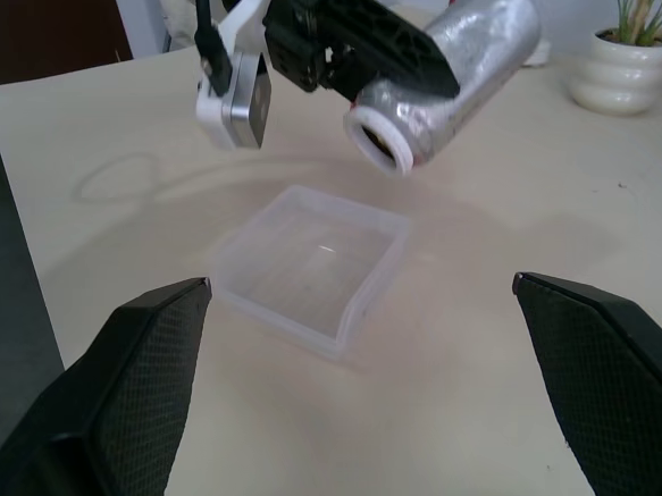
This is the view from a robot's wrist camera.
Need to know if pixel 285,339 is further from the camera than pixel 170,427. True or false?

true

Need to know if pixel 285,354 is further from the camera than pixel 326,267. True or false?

false

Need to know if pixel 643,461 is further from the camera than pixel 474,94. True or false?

false

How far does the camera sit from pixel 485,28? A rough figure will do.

0.23 meters

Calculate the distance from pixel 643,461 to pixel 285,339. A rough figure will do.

0.24 meters

